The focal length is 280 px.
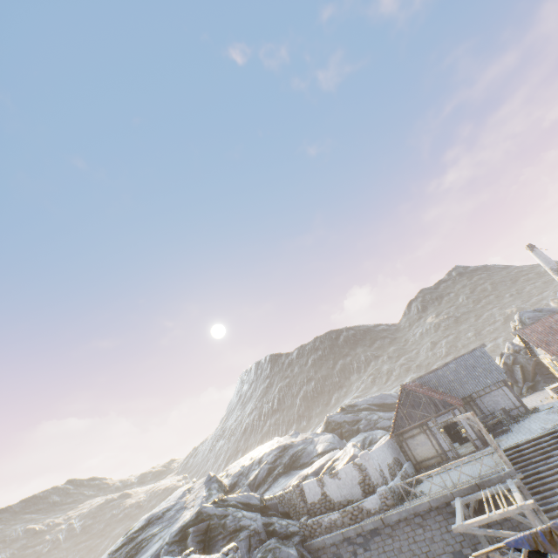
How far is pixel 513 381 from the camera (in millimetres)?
31500

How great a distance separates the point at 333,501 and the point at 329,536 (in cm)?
196

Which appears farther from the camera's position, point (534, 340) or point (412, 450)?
point (534, 340)

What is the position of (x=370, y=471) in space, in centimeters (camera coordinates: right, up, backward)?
(627, -1323, -1920)

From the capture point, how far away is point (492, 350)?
66.7 metres

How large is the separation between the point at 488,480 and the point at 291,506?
13.9 metres

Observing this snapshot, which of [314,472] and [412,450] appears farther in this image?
[314,472]

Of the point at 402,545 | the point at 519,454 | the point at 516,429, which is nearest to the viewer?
the point at 402,545

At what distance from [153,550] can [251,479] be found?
1076cm

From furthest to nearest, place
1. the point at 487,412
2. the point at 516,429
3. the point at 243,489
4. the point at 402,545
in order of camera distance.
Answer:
1. the point at 243,489
2. the point at 487,412
3. the point at 516,429
4. the point at 402,545

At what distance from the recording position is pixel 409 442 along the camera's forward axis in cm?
2252

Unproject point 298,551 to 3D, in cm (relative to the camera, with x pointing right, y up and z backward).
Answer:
(129, -1793, -1836)

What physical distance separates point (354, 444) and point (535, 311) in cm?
2710

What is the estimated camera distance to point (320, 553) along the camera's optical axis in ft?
60.4

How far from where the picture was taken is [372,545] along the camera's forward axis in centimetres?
1708

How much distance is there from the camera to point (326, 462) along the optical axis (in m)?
27.7

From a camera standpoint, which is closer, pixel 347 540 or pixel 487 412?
pixel 347 540

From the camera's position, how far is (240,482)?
3036cm

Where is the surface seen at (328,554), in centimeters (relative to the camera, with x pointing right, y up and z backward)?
(320, -1794, -1814)

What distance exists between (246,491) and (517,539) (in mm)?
26031

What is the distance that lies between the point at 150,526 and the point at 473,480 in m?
26.1

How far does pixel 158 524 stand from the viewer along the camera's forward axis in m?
24.2

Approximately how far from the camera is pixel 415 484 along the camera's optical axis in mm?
19484
